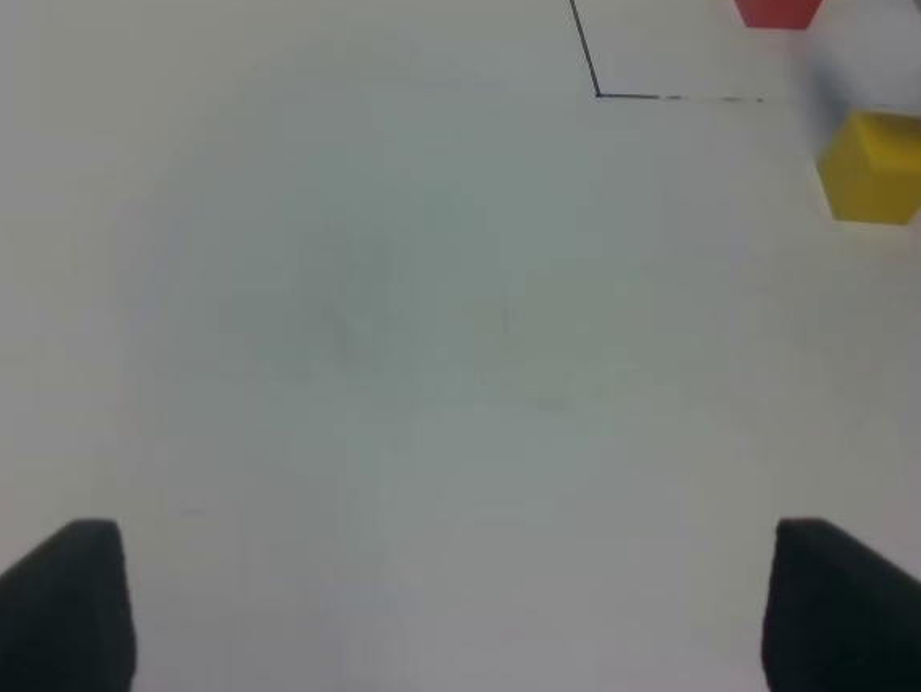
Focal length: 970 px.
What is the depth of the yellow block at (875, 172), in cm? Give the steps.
Real size ≈ 5.4 cm
Edges: (871, 220), (880, 113)
Size in pixels = √((880 - 871)² + (220 - 113)²) = 107 px
Depth = focal length · real size / size in pixels = 970 · 5.4 / 107 = 49.0 cm
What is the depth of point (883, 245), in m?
0.497
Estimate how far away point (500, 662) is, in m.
0.345
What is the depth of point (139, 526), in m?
0.359
